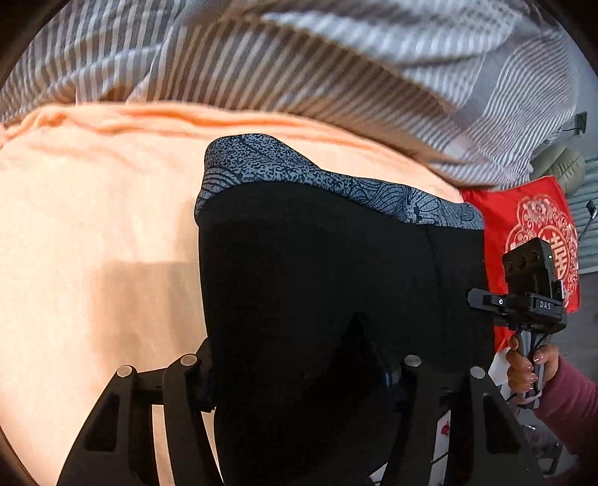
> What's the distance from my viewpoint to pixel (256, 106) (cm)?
21 centimetres
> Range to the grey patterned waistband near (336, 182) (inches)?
5 inches
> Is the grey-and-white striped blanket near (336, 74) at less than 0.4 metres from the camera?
yes
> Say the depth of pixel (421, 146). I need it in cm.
29 centimetres
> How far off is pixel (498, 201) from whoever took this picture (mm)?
392 millimetres
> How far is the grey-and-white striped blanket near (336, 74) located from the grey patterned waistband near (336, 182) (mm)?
148 millimetres
